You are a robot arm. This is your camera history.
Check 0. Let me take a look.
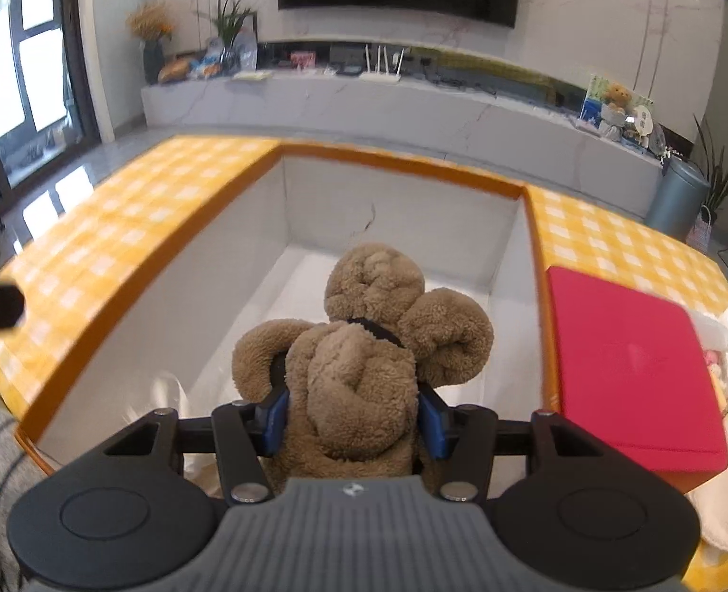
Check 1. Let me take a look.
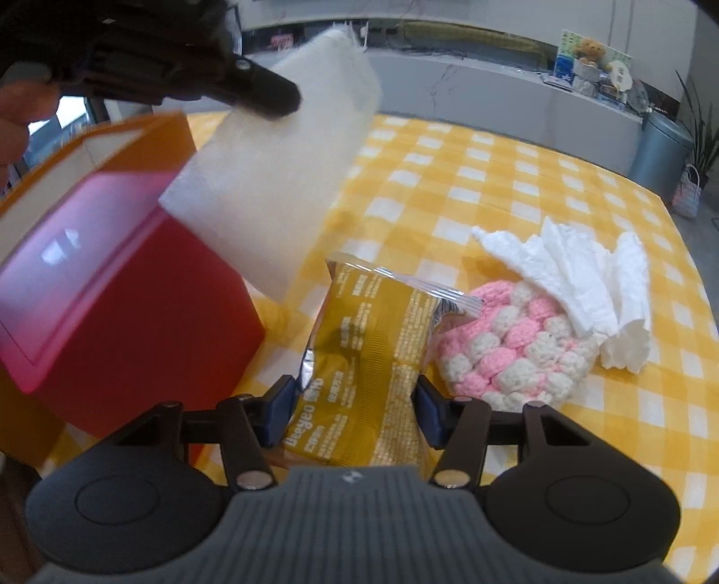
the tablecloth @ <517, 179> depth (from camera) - 311 mm
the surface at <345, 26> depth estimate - 1324 mm
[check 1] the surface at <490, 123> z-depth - 1278 mm
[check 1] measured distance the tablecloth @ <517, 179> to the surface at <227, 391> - 331 mm
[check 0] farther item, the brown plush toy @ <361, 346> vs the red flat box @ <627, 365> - the red flat box
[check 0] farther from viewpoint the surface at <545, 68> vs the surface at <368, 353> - the surface at <545, 68>
